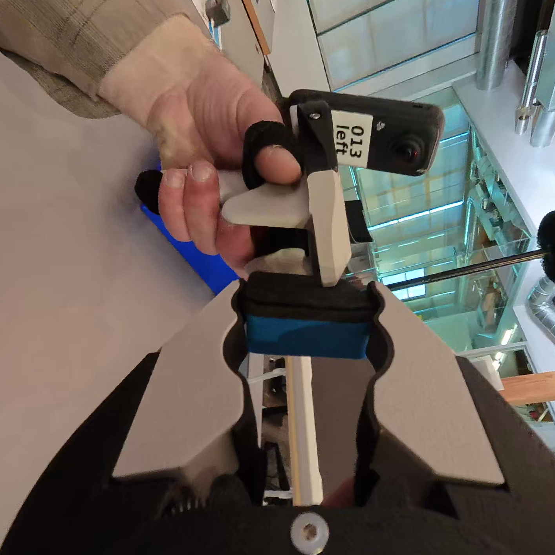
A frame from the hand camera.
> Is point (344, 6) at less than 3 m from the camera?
no
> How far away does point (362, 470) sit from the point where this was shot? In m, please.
0.264 m
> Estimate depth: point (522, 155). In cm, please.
337.9 cm
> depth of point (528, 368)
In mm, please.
3407 mm
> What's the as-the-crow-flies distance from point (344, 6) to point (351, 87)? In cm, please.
86.7 cm
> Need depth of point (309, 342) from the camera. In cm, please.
12.1 cm
